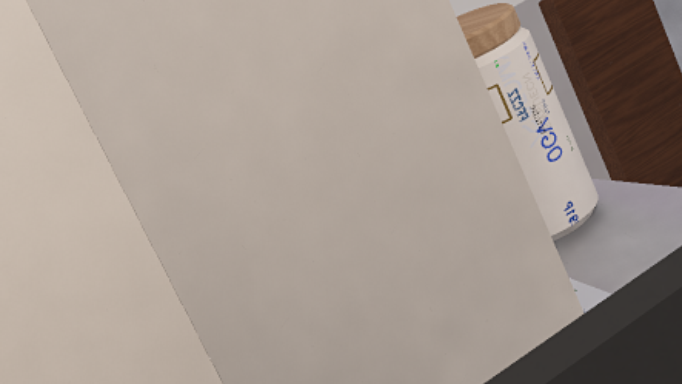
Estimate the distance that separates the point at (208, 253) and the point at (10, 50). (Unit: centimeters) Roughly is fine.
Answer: Looks like 10cm.
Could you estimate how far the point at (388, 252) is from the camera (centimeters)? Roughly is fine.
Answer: Around 59cm.
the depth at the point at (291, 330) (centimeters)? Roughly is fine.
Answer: That's 55cm.
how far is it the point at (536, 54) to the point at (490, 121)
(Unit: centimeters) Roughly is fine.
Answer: Close to 27cm.
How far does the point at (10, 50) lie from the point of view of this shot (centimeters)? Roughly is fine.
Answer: Roughly 47cm from the viewpoint.
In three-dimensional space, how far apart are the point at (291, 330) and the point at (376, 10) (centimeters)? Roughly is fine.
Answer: About 14cm.
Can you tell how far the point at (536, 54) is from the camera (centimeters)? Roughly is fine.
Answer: It's roughly 90cm from the lens.
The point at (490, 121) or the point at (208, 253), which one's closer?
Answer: It looks like the point at (208, 253) is nearer.
